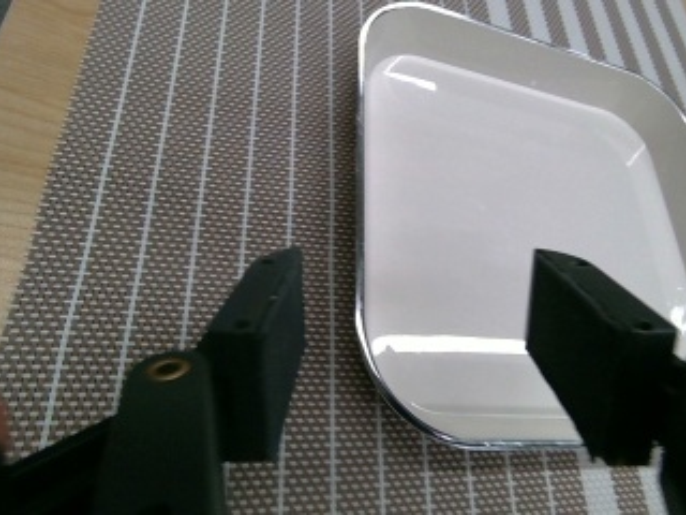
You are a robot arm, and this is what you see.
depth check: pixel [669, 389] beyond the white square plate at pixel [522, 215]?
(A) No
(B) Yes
A
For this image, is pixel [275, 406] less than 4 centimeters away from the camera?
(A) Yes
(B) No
B
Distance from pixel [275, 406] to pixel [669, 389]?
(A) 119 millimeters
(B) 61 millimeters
B
